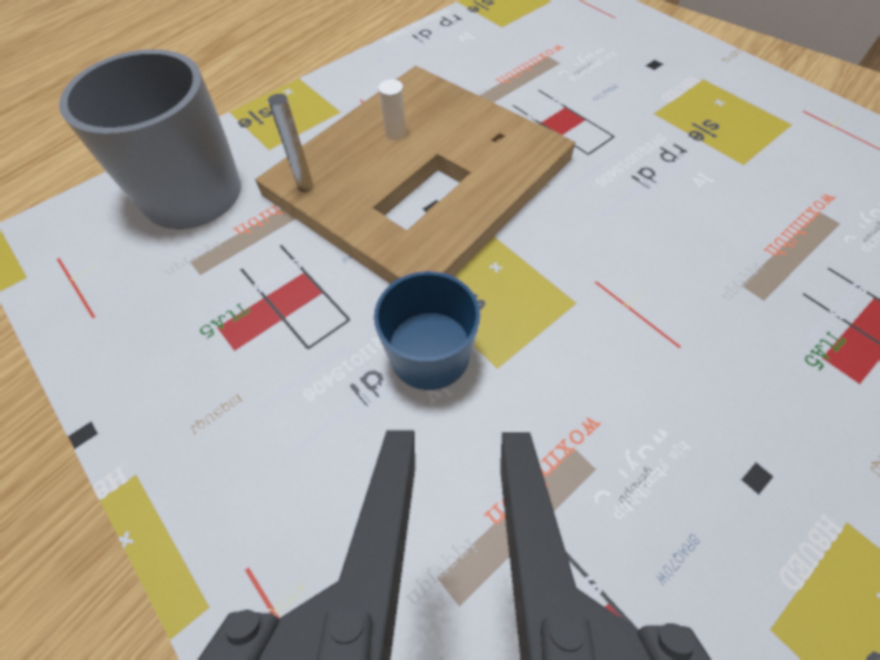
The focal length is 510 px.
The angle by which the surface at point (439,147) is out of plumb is 89°.
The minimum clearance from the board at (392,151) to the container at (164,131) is 0.4in.
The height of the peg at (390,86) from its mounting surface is 1.2in.
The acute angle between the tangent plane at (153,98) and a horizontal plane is 88°.
